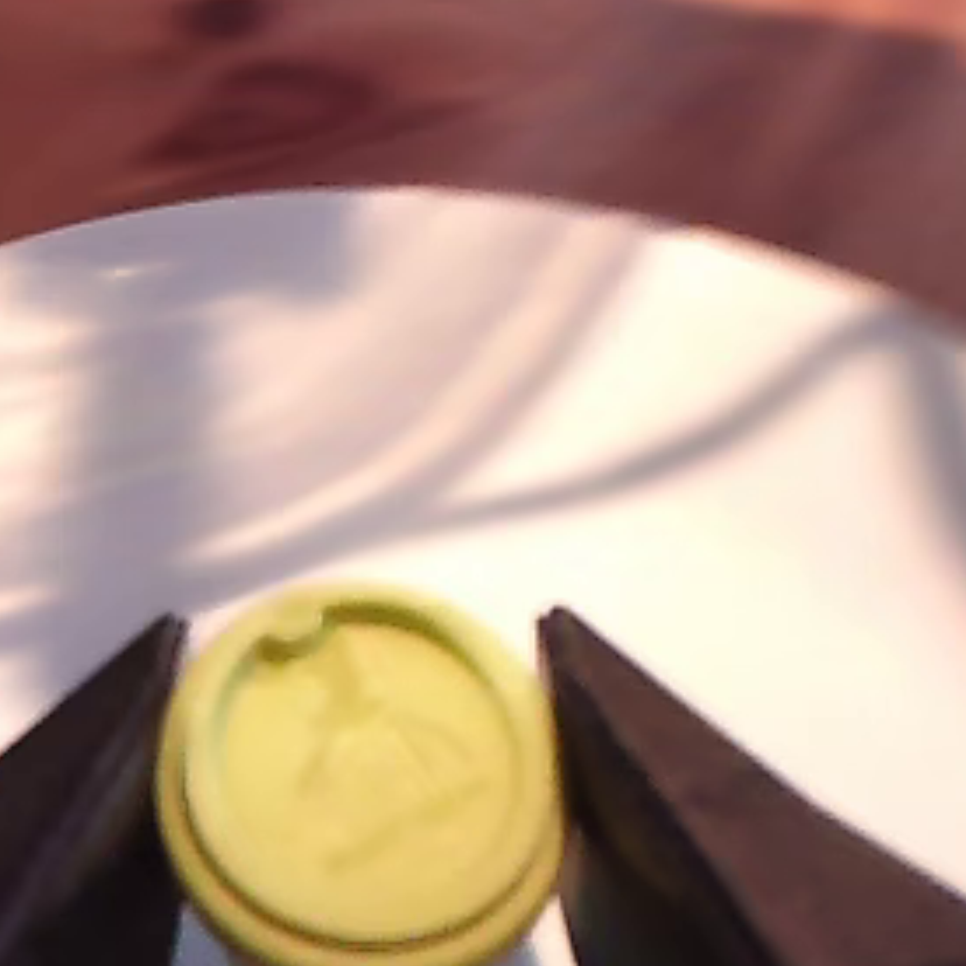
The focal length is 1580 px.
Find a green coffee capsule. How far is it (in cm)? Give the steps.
Pixel: (365, 806)
Edge pixels: (155, 792), (558, 792)
Span in the image = 558 − 155 = 403 px
Physical span ≈ 2.8 cm
Distance from the camera = focal length × physical span ÷ span in the image = 1580 × 2.8 ÷ 403 = 11.0 cm
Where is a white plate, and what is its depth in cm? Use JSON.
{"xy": [841, 575], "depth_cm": 17.0}
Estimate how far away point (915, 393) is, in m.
0.181
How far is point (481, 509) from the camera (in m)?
0.178
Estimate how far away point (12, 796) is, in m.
0.099
